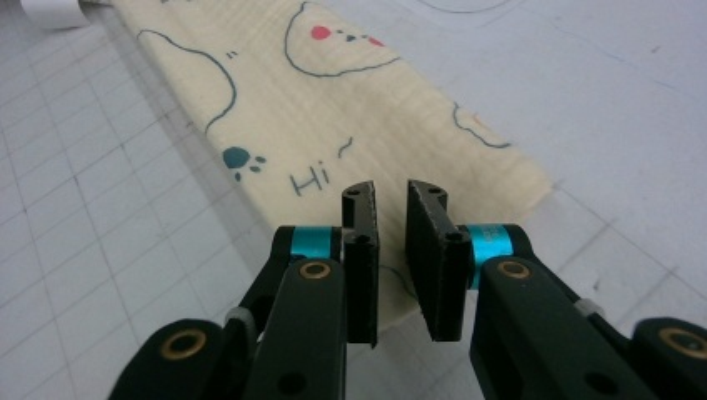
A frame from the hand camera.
> Which of these is closer to the viewer: pixel (295, 190) or the cloth at (334, 109)?
pixel (295, 190)
> Which of these is closer to the viewer: pixel (357, 27) or pixel (356, 300)?
pixel (356, 300)
> Which of these is closer to the viewer: pixel (185, 327) or pixel (362, 65)?
pixel (185, 327)
> Which of these is closer to the viewer: pixel (57, 40) or pixel (591, 32)?
pixel (591, 32)
> Between the cloth at (334, 109) and pixel (362, 65), what's the distance (centimetres)? Digits only.
2.7
